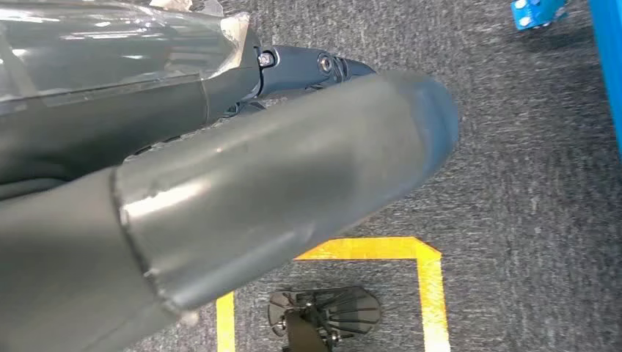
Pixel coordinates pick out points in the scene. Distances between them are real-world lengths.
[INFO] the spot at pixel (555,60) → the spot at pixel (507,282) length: 28 cm
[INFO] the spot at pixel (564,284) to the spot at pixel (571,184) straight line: 12 cm
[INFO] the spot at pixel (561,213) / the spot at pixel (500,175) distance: 8 cm
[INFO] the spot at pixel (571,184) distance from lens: 38 cm
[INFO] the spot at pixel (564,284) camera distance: 38 cm
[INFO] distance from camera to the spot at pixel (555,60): 38 cm
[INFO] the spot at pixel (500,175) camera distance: 40 cm
